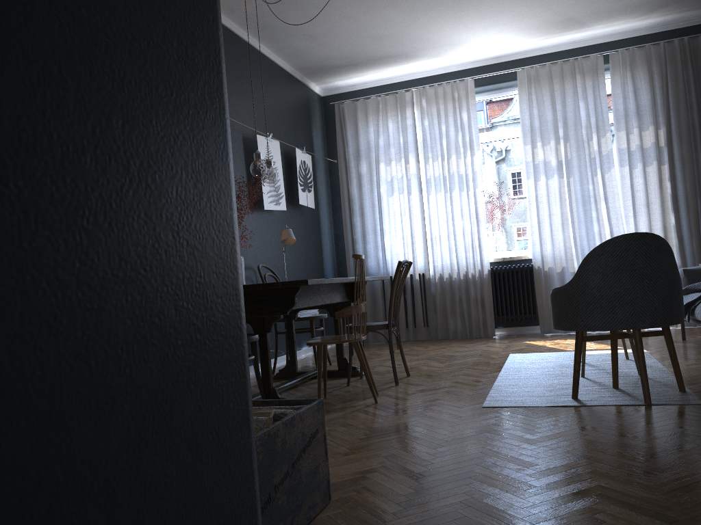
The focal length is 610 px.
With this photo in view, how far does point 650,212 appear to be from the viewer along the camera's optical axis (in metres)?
5.91

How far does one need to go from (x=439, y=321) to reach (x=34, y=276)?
5.95 meters

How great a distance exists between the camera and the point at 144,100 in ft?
3.48

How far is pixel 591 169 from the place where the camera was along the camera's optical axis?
6.09m

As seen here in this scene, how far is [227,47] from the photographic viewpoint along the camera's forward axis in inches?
202

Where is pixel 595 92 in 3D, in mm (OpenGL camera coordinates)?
(2448, 1794, -6055)

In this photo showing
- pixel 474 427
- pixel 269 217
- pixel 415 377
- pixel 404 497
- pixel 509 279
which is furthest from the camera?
pixel 509 279

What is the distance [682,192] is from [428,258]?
255 cm

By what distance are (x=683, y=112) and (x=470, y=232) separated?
2.30m

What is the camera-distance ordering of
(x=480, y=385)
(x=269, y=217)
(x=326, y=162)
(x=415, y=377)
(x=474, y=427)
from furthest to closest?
1. (x=326, y=162)
2. (x=269, y=217)
3. (x=415, y=377)
4. (x=480, y=385)
5. (x=474, y=427)

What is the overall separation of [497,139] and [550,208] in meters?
1.08

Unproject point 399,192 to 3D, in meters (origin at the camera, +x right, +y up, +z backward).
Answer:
(0.54, 0.89, -6.76)

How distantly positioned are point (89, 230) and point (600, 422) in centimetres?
234

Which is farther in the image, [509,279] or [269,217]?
[509,279]

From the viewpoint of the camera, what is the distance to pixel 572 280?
3002mm

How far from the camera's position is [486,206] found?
651 centimetres

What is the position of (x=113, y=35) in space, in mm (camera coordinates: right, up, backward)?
(-389, 389, -998)

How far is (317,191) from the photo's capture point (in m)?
6.84

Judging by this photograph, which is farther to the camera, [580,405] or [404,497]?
[580,405]

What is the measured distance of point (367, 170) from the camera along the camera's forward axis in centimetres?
685

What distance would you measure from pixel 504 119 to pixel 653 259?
4.26 metres

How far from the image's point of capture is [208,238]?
48.0 inches

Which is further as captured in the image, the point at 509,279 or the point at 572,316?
the point at 509,279
